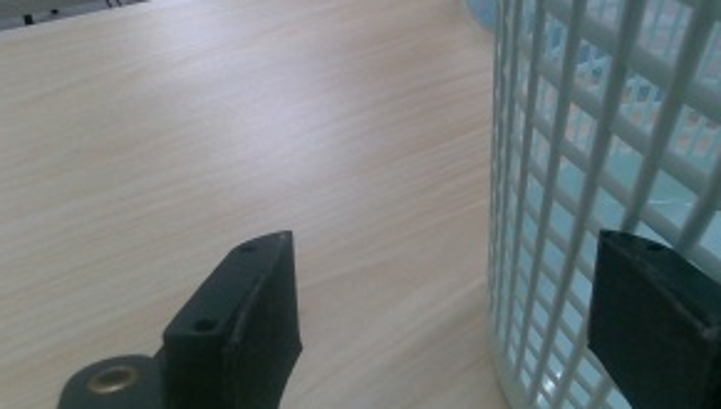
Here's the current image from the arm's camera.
[request] Which has the larger distance to the camera, the spot at pixel (105, 256) or the spot at pixel (392, 21)? Format: JSON
[reply] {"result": "spot at pixel (392, 21)"}
[request] Of the spot at pixel (509, 53) and the spot at pixel (402, 311), which lies nearer to the camera? Format: JSON
[reply] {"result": "spot at pixel (509, 53)"}
[request] Could you estimate how far the spot at pixel (613, 115) is from the camera in cm? Format: JSON
[reply] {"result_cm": 8.6}
[request] Quick one: depth of the spot at pixel (563, 43) in cm? Format: JSON
[reply] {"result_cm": 9.0}
[request] Distance, the spot at pixel (509, 53) to the spot at pixel (613, 115) in cm? Format: JSON
[reply] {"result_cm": 3.7}
[request] How far off is the spot at pixel (392, 21) from the spot at pixel (402, 311) in cm? Format: JSON
[reply] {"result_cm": 28.0}
[request] how far between the spot at pixel (355, 306) and the spot at pixel (105, 256)
(in cm) Format: JSON
[reply] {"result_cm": 12.1}
